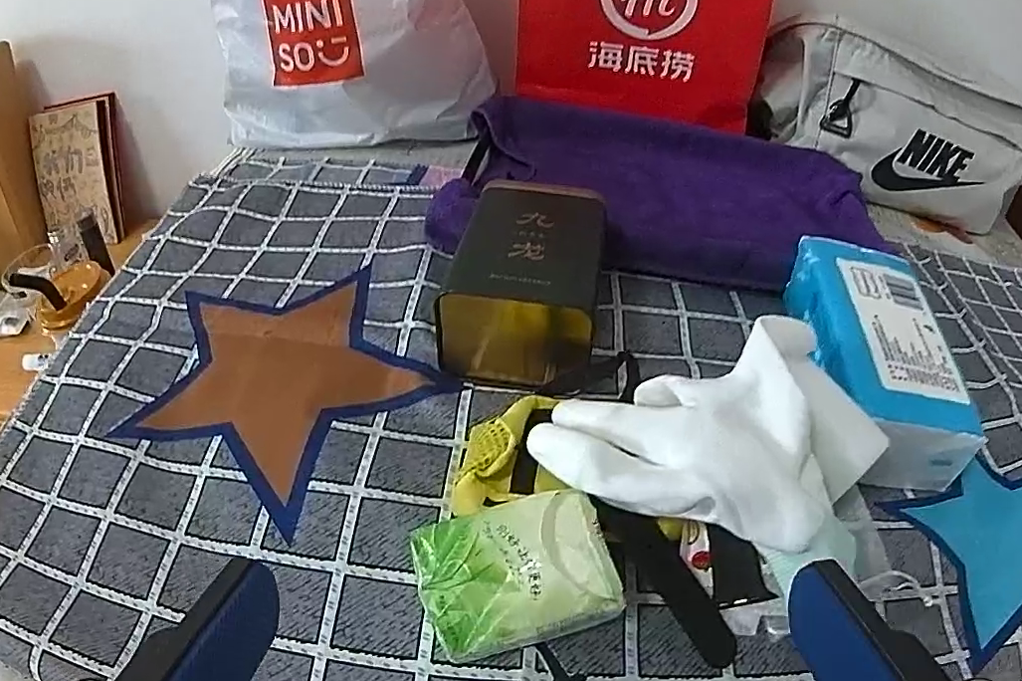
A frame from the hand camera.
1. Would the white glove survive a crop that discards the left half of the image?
Yes.
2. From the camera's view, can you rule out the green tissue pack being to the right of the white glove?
Yes.
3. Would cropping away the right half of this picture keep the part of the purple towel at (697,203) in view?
No.
